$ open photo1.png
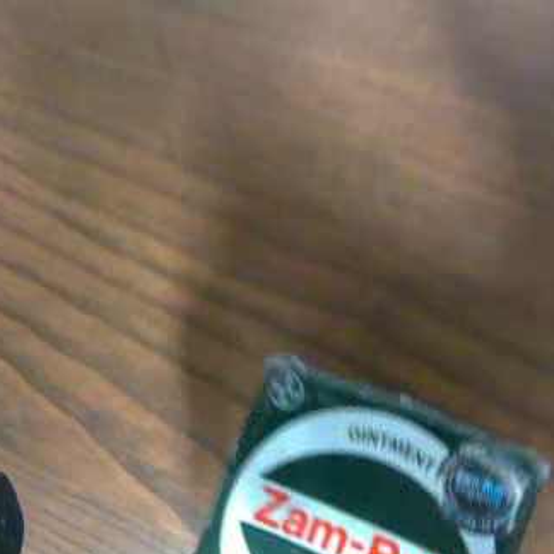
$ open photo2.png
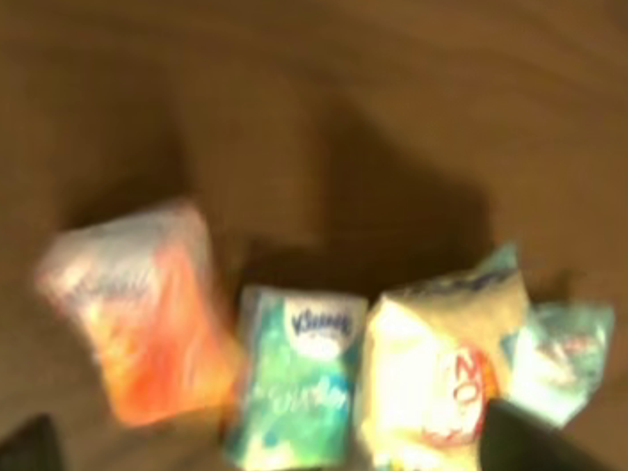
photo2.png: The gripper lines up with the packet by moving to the left.
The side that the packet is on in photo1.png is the right.
